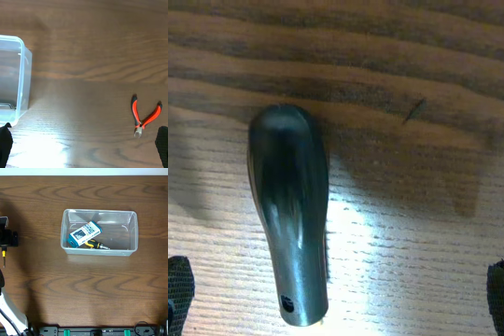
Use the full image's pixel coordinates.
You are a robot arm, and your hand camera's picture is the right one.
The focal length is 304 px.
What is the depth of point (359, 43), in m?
0.09
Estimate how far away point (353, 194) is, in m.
0.11
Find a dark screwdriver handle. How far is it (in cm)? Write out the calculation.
Pixel: (289, 224)
Edges: (259, 218), (326, 212)
Span in pixels = √((326 - 259)² + (218 - 212)²) = 67 px
Real span ≈ 2.1 cm
Depth = focal length · real span / span in pixels = 304 · 2.1 / 67 = 9.5 cm
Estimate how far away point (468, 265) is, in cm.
11.8
